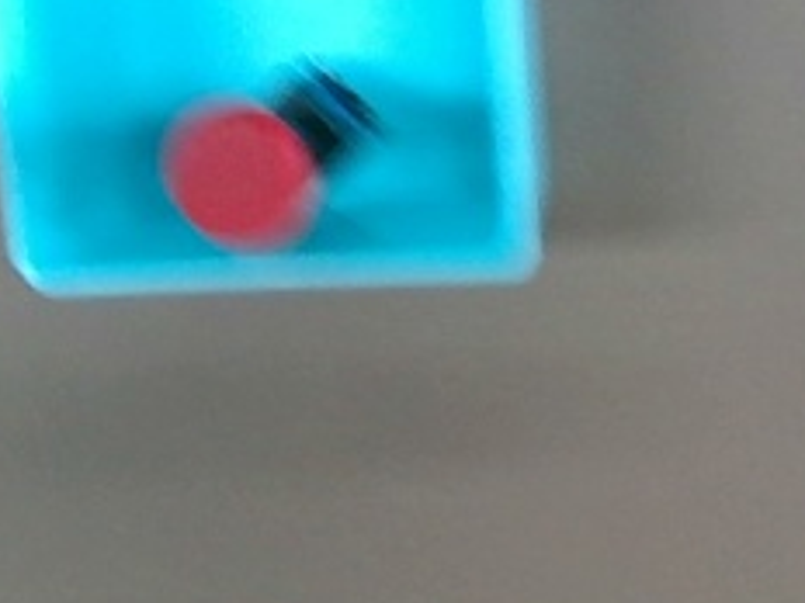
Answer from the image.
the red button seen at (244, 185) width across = 4 cm
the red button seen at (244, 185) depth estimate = 35 cm
